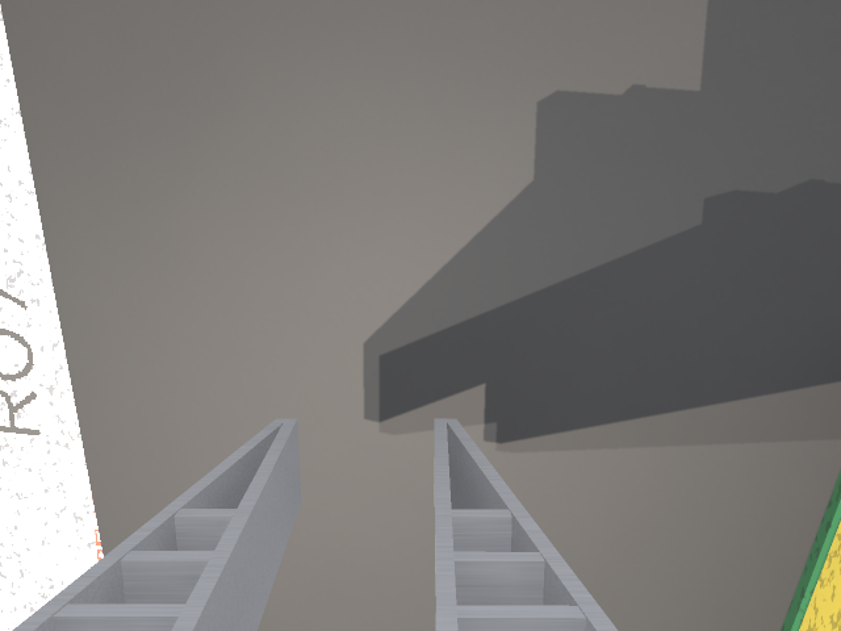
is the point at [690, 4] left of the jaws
no
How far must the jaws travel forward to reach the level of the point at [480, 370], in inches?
0.6
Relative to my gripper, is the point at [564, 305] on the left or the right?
right
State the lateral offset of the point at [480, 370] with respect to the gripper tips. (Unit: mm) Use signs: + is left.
-18
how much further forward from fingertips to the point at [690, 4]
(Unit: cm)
0.9
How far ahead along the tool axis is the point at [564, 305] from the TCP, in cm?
1.2
